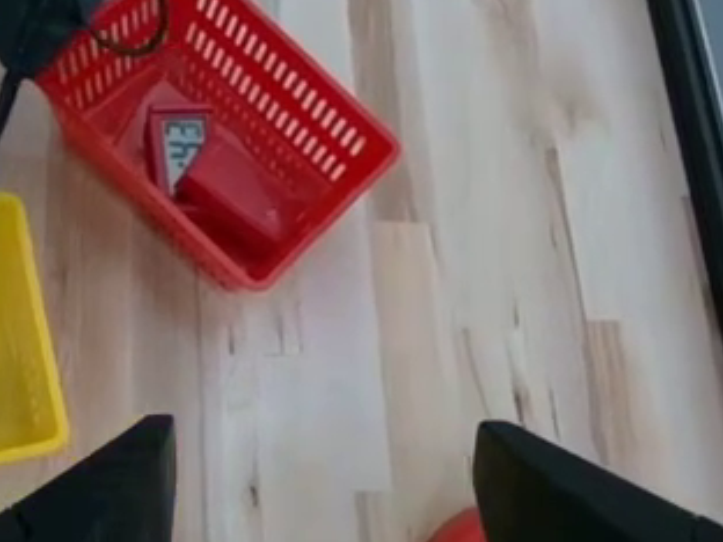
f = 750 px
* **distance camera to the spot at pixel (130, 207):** 0.39 meters.
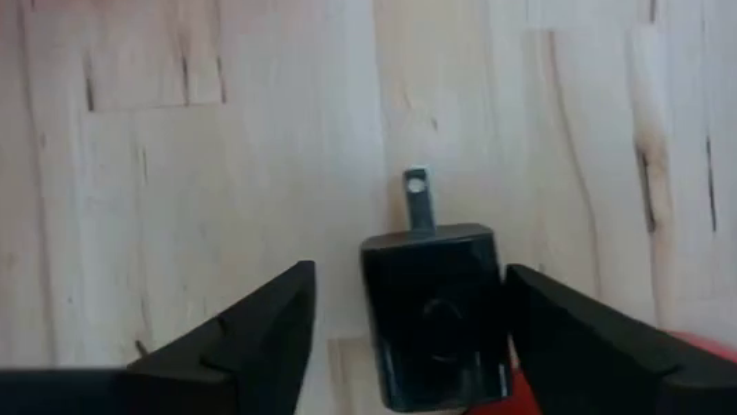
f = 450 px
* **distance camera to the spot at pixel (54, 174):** 0.13 meters.
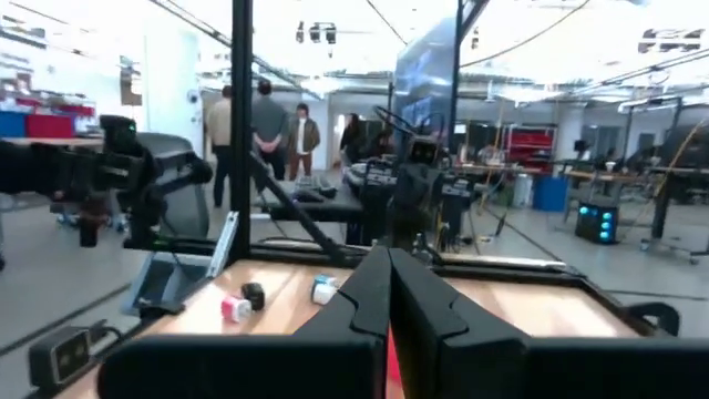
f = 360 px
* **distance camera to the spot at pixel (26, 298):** 2.35 meters.
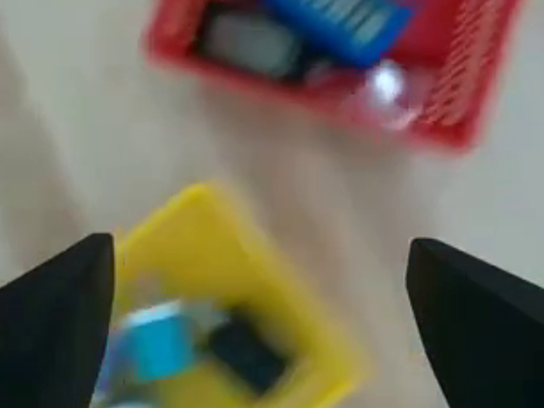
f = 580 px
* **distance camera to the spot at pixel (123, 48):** 0.31 meters.
